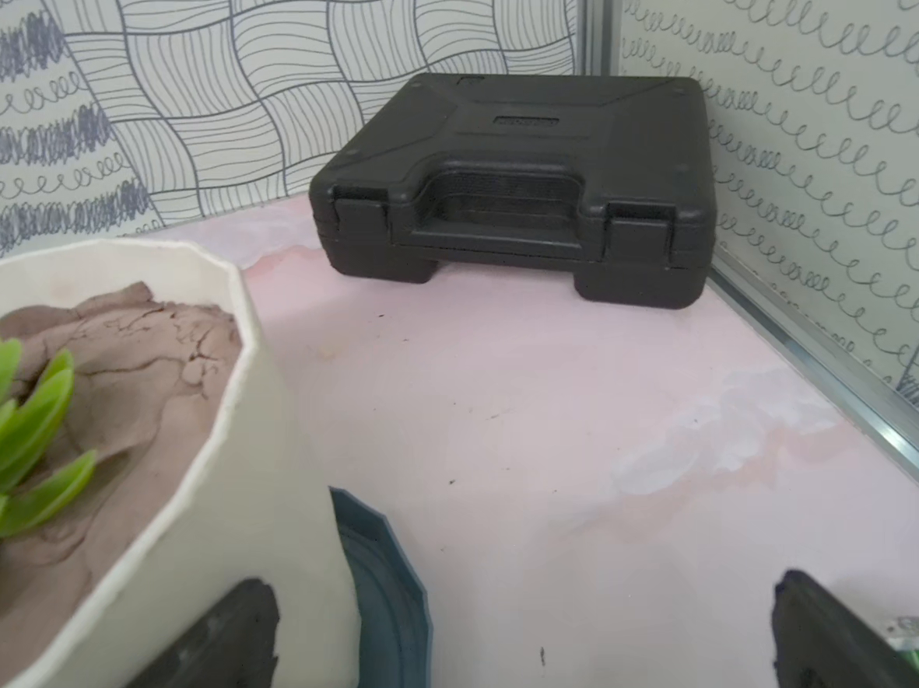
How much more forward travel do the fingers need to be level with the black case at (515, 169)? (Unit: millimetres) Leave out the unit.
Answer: 244
